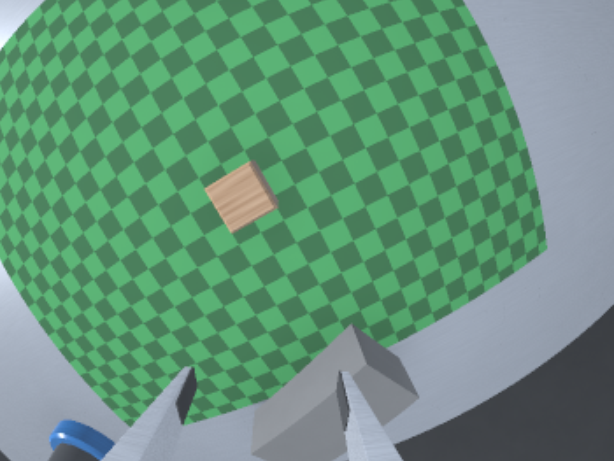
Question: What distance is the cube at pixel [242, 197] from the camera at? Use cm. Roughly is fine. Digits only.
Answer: 12

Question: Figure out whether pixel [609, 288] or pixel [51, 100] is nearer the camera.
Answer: pixel [51, 100]

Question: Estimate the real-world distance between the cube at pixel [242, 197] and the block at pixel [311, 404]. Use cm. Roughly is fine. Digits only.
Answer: 11

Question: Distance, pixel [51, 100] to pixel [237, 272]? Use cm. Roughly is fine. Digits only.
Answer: 15

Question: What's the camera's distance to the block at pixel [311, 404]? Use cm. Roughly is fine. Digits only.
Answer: 14

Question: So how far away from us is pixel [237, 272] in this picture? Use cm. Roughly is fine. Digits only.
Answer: 15

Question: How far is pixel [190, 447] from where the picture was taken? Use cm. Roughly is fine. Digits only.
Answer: 19

